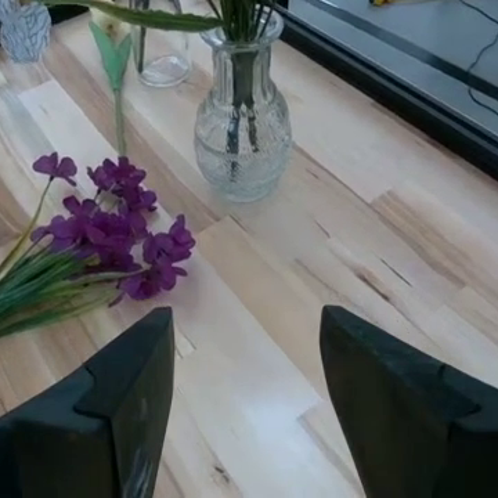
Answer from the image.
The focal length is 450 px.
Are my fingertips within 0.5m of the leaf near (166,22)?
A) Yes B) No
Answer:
A) Yes
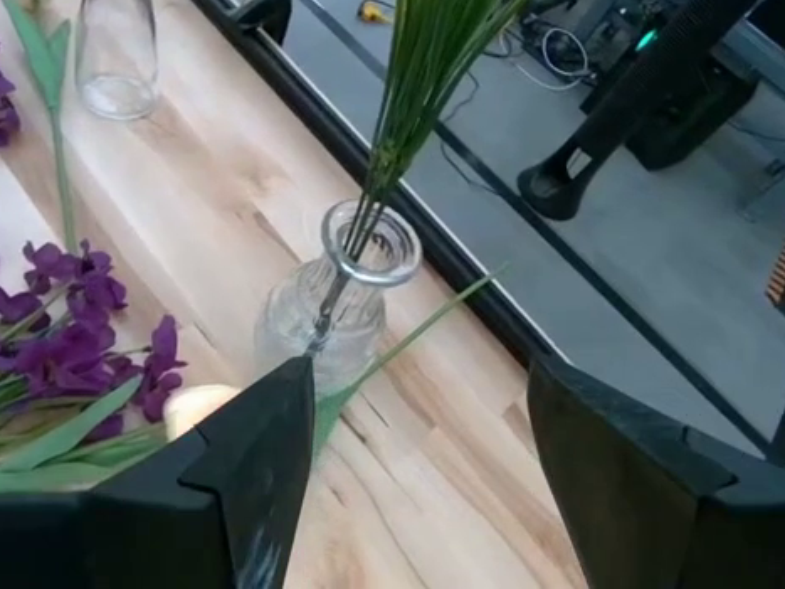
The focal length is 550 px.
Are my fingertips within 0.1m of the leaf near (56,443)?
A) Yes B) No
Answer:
B) No
